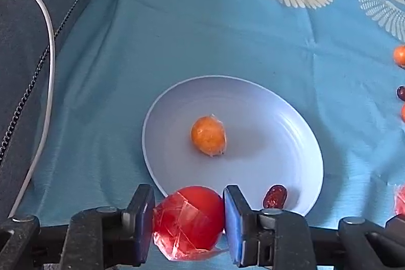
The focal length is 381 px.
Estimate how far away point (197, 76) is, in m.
0.44
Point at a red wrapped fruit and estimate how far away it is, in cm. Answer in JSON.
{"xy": [189, 220], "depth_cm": 13.4}
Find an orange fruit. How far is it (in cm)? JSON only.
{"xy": [208, 135], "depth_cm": 38.3}
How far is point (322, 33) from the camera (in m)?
0.60
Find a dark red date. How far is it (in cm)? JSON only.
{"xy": [274, 196], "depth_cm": 36.5}
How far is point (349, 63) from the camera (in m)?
0.57
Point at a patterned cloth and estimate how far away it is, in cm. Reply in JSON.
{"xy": [228, 27], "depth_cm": 55.7}
